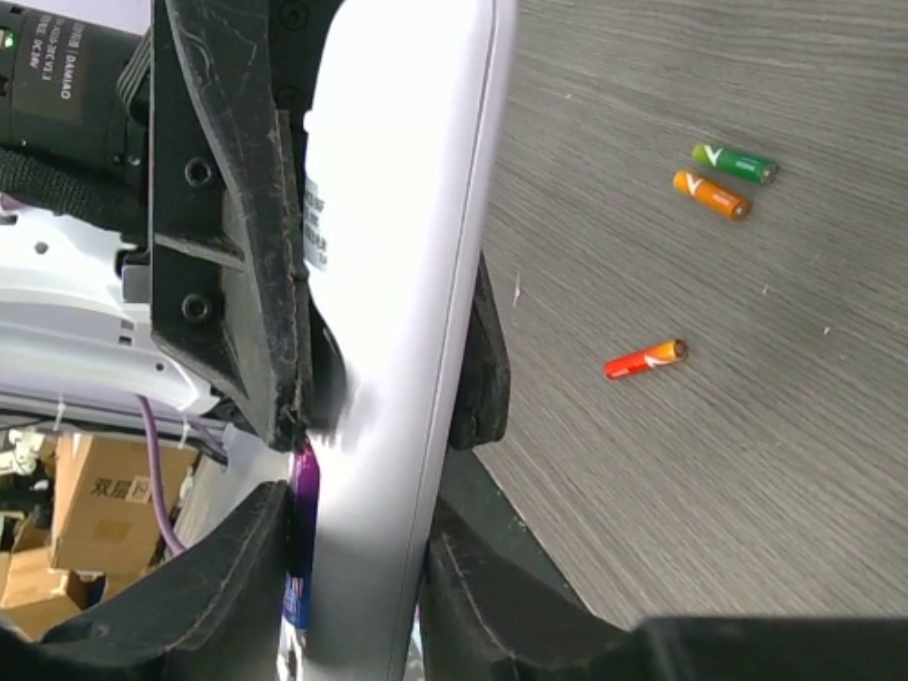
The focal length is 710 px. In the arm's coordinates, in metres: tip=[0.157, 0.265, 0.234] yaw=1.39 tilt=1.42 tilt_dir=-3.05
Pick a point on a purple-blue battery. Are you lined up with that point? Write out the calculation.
Purple-blue battery: pixel (304, 503)
Where the gripper would land, going straight down: (876, 584)
Error right in the picture: about 0.018 m (measured in the arm's xy plane; from this camera angle, the point appears left of the landing spot)
Error up in the picture: about -0.008 m (measured in the arm's xy plane; from this camera angle, the point appears above the landing spot)
Picture right, in the arm's axes = (cos(yaw), sin(yaw)) = (cos(1.39), sin(1.39)) = (0.180, 0.984)
Picture up, in the arm's axes = (-sin(yaw), cos(yaw)) = (-0.984, 0.180)
Move = error right * picture right + error up * picture up = 0.018 * (0.180, 0.984) + (-0.008) * (-0.984, 0.180) = (0.011, 0.016) m
Goal = tip + move = (0.157, 0.265) + (0.011, 0.016) = (0.168, 0.281) m
Distance to move = sqrt(0.011^2 + 0.016^2) = 0.019 m
Lined up (within 0.02 m)? 0.019 < 0.02, so yes
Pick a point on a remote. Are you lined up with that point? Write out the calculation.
Remote: pixel (407, 286)
Where the gripper would land, going straight down: (876, 584)
Error right in the picture: about 0.059 m (measured in the arm's xy plane; from this camera angle, the point appears left of the landing spot)
Error up in the picture: about 0.012 m
Picture right, in the arm's axes = (cos(yaw), sin(yaw)) = (cos(1.39), sin(1.39)) = (0.180, 0.984)
Picture up, in the arm's axes = (-sin(yaw), cos(yaw)) = (-0.984, 0.180)
Move = error right * picture right + error up * picture up = 0.059 * (0.180, 0.984) + 0.012 * (-0.984, 0.180) = (-0.001, 0.060) m
Goal = tip + move = (0.157, 0.265) + (-0.001, 0.060) = (0.156, 0.325) m
Distance to move = sqrt((-0.001)^2 + 0.060^2) = 0.060 m
Lined up (within 0.02 m)? 0.060 >= 0.02, so no
